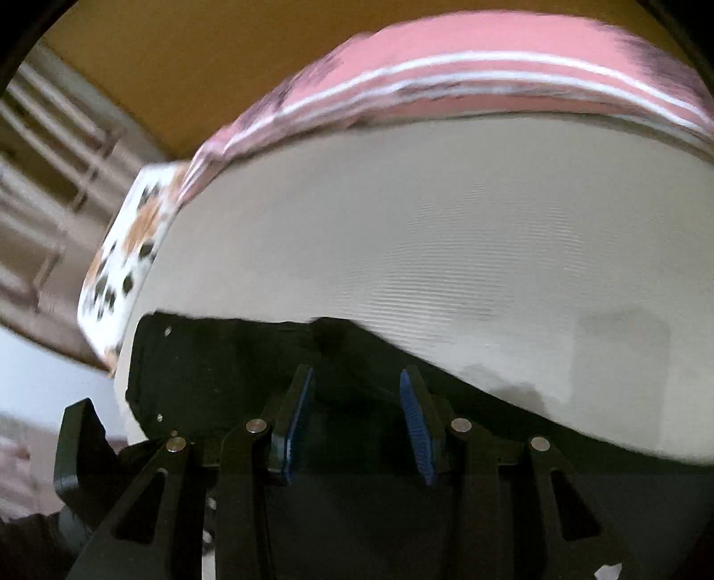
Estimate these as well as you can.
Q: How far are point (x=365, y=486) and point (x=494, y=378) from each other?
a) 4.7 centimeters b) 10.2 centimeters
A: b
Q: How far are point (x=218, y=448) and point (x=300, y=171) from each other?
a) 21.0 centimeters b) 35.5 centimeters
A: b
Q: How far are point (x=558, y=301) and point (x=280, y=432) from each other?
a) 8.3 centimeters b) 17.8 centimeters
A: b
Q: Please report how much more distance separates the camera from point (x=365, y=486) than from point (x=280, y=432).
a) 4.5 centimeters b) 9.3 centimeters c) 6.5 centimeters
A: c
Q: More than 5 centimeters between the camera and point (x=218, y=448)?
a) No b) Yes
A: b
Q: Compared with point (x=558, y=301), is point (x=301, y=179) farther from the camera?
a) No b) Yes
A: b
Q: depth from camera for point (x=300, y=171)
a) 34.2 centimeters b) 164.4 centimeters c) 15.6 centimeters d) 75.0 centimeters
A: a
